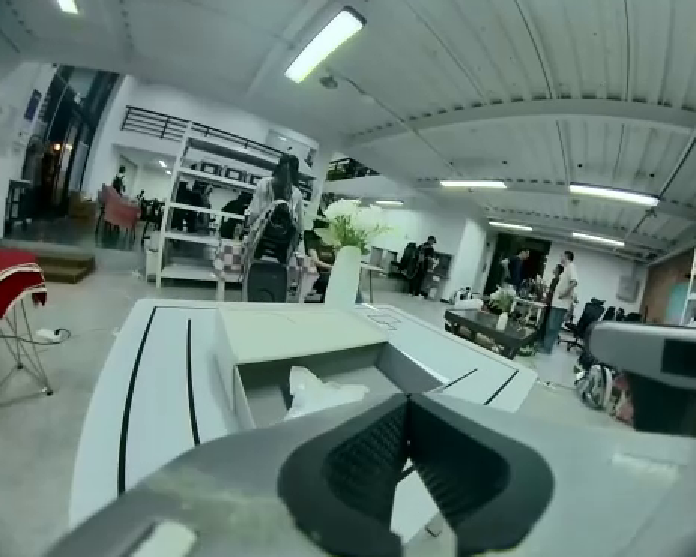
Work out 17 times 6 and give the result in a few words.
It is 102
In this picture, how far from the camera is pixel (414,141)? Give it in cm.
311 centimeters
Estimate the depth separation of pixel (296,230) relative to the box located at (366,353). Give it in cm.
133 centimeters
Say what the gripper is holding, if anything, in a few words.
Nothing that can be seen
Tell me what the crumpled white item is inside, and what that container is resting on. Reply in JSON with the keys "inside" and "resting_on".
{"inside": "open box", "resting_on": "white table with black lines"}
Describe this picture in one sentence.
A gripper with dark textured fingers is in front of a white table in a large, bright indoor space, with people, shelves and flowers in the background.
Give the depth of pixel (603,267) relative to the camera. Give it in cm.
287 centimeters
